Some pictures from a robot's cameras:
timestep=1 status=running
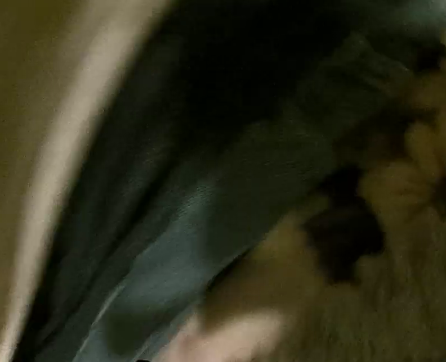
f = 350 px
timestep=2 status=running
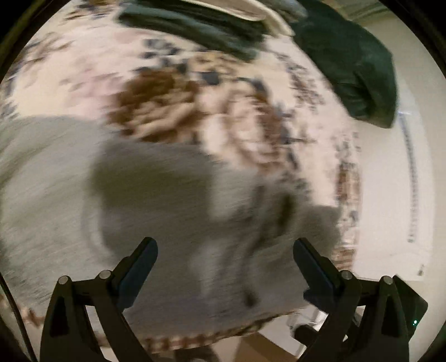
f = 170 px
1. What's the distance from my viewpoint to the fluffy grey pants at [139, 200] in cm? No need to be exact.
19 cm
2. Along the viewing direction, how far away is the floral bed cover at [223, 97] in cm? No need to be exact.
26 cm
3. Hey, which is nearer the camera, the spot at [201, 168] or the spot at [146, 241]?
The spot at [146, 241]
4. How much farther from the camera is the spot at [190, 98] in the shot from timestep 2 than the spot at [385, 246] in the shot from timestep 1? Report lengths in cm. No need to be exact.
11 cm
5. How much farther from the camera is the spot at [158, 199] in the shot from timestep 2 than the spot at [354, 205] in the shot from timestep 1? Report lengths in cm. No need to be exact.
7 cm
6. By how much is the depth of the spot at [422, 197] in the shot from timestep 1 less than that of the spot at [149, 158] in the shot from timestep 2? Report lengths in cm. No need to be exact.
8 cm
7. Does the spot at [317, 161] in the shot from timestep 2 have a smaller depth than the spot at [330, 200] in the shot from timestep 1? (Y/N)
N
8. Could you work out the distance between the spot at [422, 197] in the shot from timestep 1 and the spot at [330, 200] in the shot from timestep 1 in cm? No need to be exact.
4 cm
